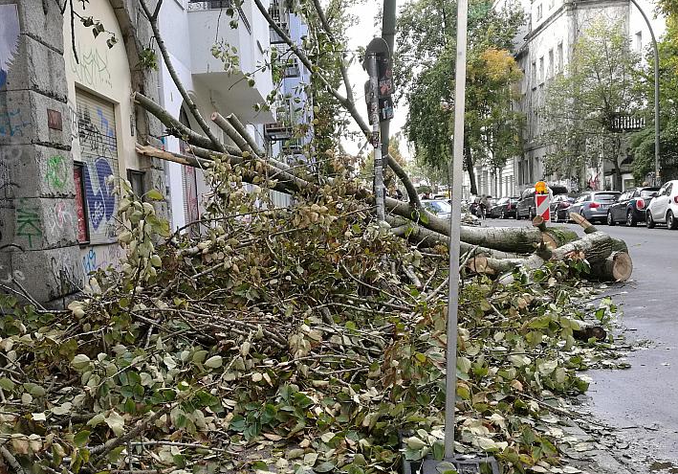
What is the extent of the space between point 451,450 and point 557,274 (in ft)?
10.6

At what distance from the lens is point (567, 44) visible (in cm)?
4551

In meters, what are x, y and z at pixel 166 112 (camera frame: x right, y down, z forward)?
(-2.24, -1.62, 8.96)

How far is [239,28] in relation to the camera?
525 inches

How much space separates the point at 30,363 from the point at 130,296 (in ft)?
2.53

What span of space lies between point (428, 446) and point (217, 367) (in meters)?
1.53

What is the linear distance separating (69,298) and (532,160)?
2030 inches

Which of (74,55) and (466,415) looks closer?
(466,415)

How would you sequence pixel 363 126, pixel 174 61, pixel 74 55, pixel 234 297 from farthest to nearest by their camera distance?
pixel 174 61 > pixel 363 126 > pixel 74 55 > pixel 234 297

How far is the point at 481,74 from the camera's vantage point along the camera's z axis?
158 ft

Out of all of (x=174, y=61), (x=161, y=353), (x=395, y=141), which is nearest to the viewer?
(x=161, y=353)

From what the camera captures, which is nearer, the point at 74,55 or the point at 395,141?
the point at 74,55

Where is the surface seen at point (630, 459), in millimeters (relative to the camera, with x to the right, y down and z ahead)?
(1662, 1264, 3926)

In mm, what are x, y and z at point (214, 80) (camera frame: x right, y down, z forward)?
(-2477, -3106, 13720)

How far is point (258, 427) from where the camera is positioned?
4121 millimetres

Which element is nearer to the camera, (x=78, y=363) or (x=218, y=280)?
(x=78, y=363)

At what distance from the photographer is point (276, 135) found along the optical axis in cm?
2955

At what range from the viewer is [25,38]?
592 centimetres

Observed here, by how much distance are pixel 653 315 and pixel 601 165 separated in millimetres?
34754

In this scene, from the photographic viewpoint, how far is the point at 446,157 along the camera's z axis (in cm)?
4751

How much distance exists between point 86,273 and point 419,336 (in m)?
4.60

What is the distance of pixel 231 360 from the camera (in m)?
4.37

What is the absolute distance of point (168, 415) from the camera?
3566mm
